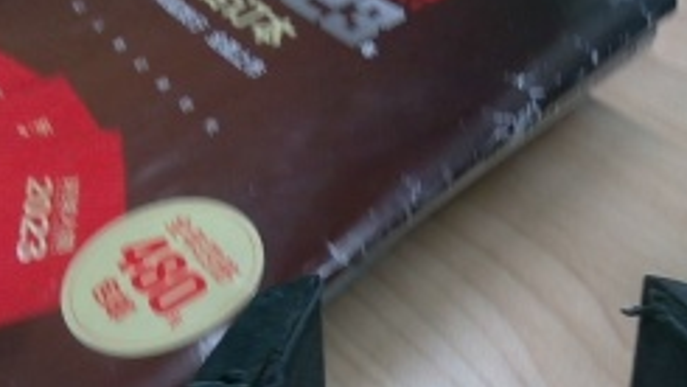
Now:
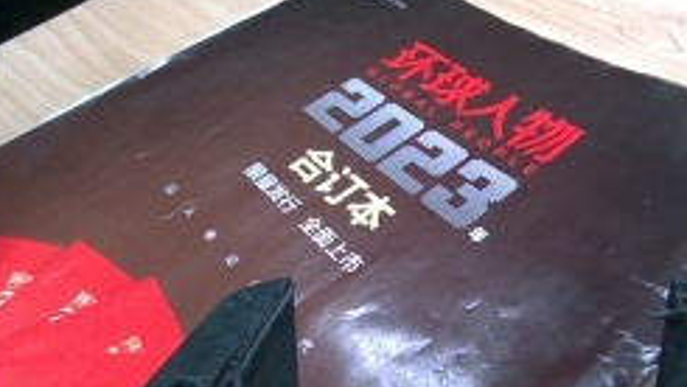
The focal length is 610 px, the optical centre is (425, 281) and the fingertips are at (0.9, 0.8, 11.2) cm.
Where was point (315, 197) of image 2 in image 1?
[221, 18]
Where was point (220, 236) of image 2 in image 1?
[129, 45]
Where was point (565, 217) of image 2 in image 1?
[444, 39]
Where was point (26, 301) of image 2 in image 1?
out of view
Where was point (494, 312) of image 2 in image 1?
[383, 107]
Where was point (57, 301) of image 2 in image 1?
out of view
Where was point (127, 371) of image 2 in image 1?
[40, 151]
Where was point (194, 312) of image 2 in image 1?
[105, 104]
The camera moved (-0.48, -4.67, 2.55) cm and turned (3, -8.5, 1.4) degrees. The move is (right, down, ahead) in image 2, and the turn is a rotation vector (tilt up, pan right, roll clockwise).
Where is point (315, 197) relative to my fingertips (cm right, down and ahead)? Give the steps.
In image 1: (221, 18)
Lens distortion: small
With the camera's turn undone = (221, 18) rotated by (-3, 8.5, -1.4) degrees = (315, 68)
Parallax in y = 68 - 197 = -129 px
Pixels from centre = 68 - 281 = -213 px
Depth = (focal length * move down - pixels from centre * move ahead) / parallax = (610 * (-4.67) - (-213) * 2.55) / (-129) = (-2848.7 - (-543.15)) / (-129) = -2305.55 / (-129) = 17.9 cm
Right of the camera = (x - centre x) * depth / focal length = (315 - 425) * 17.9 / 610 = -3.2 cm
Down from the camera = (y - centre y) * depth / focal length = (197 - 281) * 17.9 / 610 = -2.5 cm
Offset = (right, down, depth) - fingertips = (-3.2, -2.5, 17.9) - (0.9, 0.8, 11.2) = (-4.1, -3.3, 6.7) cm
Between the fingers? no
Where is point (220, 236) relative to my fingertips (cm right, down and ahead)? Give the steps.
In image 1: (129, 45)
Lens distortion: small
With the camera's turn undone = (129, 45) rotated by (-3, 8.5, -1.4) degrees = (233, 99)
Parallax in y = 99 - 236 = -137 px
Pixels from centre = 99 - 281 = -182 px
Depth = (focal length * move down - pixels from centre * move ahead) / parallax = (610 * (-4.67) - (-182) * 2.55) / (-137) = (-2848.7 - (-464.1)) / (-137) = -2384.6 / (-137) = 17.4 cm
Right of the camera = (x - centre x) * depth / focal length = (220 - 425) * 17.4 / 610 = -5.8 cm
Down from the camera = (y - centre y) * depth / focal length = (236 - 281) * 17.4 / 610 = -1.3 cm
Offset = (right, down, depth) - fingertips = (-5.8, -1.3, 17.4) - (0.9, 0.8, 11.2) = (-6.7, -2.1, 6.2) cm
Between the fingers? no
